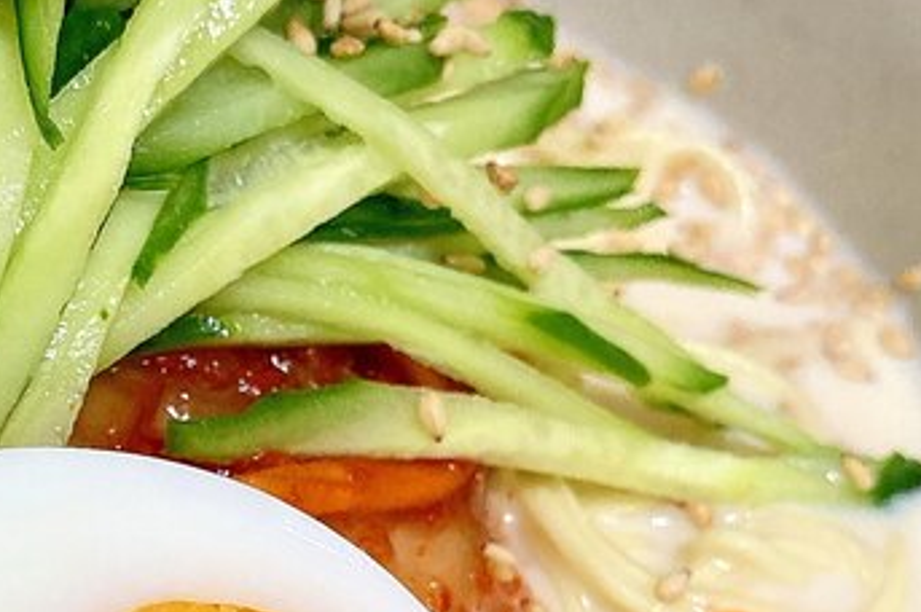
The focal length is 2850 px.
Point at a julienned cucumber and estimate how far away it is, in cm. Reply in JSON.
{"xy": [524, 446], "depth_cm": 18.2}
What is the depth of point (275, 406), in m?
0.175
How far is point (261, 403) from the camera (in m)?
0.175
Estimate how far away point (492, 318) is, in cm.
18.2
